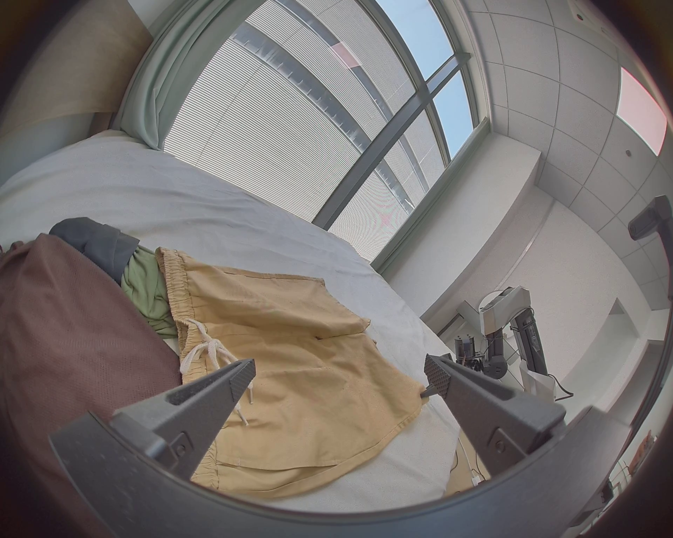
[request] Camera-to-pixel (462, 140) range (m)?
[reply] The camera is 1.80 m from pixel (462, 140).
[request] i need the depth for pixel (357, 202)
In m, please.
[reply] Looks like 1.61 m.
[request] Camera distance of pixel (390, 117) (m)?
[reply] It's roughly 1.26 m from the lens.
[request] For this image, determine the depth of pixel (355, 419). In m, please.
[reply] Roughly 0.24 m.
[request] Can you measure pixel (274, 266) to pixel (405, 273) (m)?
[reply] About 1.94 m.
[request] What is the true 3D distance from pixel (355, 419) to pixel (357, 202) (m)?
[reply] Roughly 1.62 m in a straight line.
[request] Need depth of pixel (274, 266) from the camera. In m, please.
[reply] About 0.50 m from the camera.
